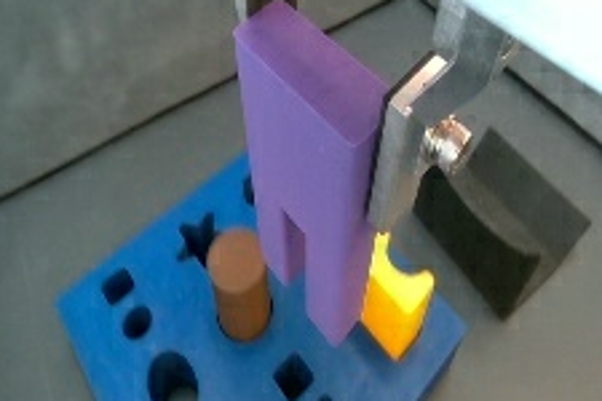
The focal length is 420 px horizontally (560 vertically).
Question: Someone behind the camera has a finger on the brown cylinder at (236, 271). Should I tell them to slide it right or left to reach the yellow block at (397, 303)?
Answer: right

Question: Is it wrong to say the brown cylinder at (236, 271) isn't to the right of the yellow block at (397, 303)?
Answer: no

